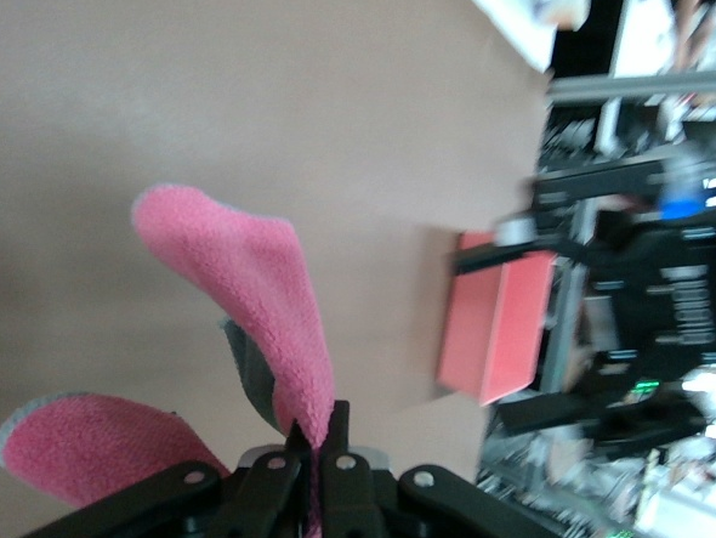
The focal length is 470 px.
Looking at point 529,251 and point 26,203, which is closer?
point 529,251

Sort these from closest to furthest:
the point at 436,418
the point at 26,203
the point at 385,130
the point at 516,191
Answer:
the point at 26,203
the point at 385,130
the point at 436,418
the point at 516,191

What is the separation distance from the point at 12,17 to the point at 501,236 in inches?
15.09

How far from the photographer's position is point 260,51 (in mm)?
506

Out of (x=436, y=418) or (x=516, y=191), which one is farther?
(x=516, y=191)

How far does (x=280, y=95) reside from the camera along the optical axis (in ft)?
1.762

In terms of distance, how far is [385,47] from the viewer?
0.662m

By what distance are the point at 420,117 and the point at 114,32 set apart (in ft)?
1.562

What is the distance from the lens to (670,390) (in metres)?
0.270

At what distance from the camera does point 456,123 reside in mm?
844

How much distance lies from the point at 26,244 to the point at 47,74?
13.5cm

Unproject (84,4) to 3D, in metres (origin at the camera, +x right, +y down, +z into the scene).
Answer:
(-0.221, -0.214, 0.373)

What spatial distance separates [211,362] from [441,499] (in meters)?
0.458

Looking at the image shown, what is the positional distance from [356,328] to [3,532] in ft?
1.501

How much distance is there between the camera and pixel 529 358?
1.045m

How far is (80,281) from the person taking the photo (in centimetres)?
40.3

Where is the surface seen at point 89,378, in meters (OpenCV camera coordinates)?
(-0.244, 0.099, 0.421)

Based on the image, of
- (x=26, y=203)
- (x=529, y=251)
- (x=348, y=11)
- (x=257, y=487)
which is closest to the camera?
(x=257, y=487)

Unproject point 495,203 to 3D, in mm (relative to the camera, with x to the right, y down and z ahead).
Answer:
(297, -142, 1018)

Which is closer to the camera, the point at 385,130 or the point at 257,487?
the point at 257,487

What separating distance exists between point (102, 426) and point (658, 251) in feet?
0.892

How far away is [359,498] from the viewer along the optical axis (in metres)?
0.099

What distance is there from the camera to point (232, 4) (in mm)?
472
